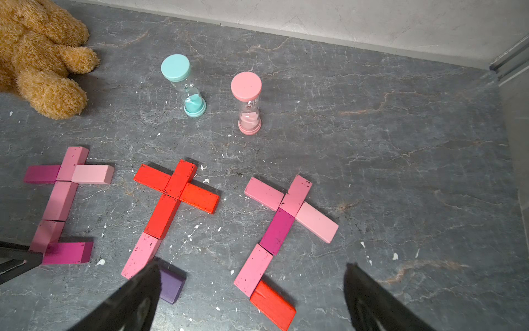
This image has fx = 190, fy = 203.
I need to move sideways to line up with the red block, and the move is 22 millimeters to the right.
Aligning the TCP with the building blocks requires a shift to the left.
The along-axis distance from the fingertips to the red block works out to 86 millimeters.
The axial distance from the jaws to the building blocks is 200 millimeters.
